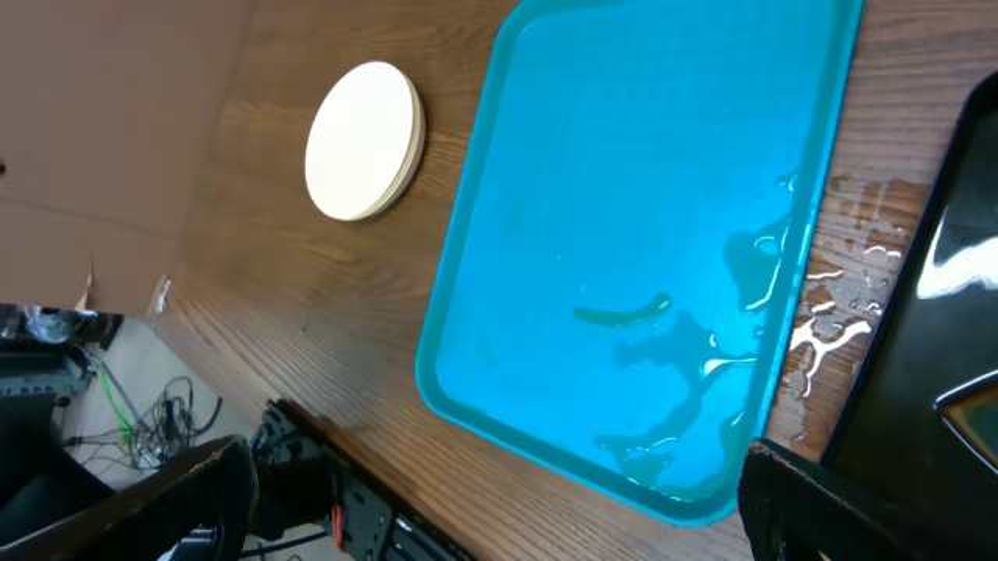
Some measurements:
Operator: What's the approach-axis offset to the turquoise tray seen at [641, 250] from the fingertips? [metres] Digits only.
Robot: 0.298
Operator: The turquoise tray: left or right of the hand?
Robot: right
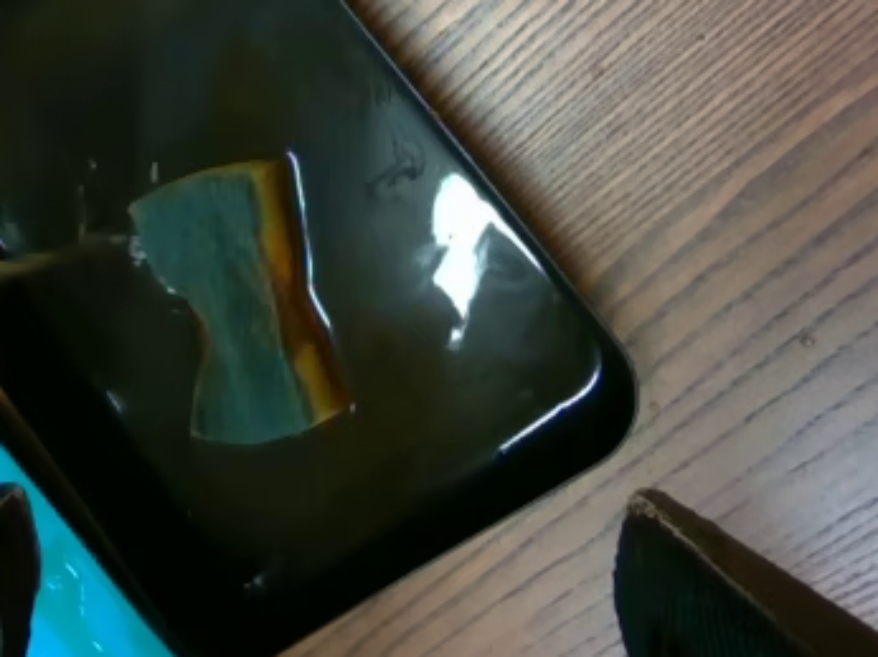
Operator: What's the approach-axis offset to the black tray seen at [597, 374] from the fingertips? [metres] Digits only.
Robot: 0.153
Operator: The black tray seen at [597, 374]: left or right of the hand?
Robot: right
